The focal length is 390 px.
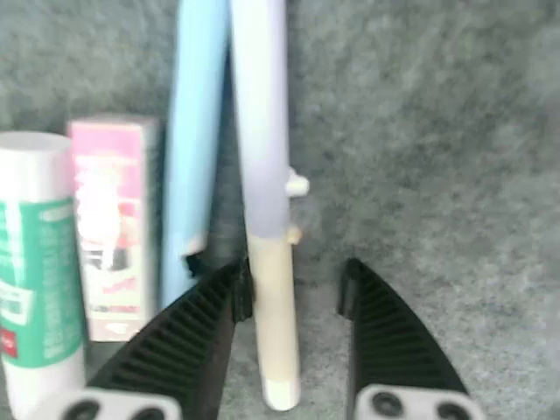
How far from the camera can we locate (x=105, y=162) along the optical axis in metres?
0.096

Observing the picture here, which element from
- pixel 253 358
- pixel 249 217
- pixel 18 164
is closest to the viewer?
pixel 18 164

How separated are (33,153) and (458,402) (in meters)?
0.104

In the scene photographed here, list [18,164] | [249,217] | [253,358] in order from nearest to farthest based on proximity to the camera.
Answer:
[18,164] → [249,217] → [253,358]

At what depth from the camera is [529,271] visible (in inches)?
4.88

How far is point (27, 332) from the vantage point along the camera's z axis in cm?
10.4

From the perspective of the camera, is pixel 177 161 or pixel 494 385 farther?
pixel 494 385

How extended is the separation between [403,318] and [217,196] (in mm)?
62

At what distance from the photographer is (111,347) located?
0.432 ft

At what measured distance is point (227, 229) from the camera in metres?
0.120

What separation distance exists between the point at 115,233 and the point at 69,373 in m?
0.046

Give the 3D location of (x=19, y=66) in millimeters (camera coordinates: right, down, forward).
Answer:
(-67, -36, 98)

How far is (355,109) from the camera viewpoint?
0.104 metres

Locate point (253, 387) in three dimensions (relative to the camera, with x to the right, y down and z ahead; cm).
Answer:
(-1.2, 6.3, 14.1)

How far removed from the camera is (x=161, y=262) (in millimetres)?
116

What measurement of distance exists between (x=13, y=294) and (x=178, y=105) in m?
0.064

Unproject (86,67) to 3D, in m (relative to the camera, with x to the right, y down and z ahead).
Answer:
(-0.050, -0.035, 0.099)

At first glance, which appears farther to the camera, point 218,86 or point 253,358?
point 253,358

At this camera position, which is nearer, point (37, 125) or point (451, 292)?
point (37, 125)

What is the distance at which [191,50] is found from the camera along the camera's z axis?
94 millimetres

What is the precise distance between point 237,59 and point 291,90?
1.7cm

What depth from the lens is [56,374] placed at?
11.0cm

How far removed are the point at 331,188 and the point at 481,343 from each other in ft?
0.251
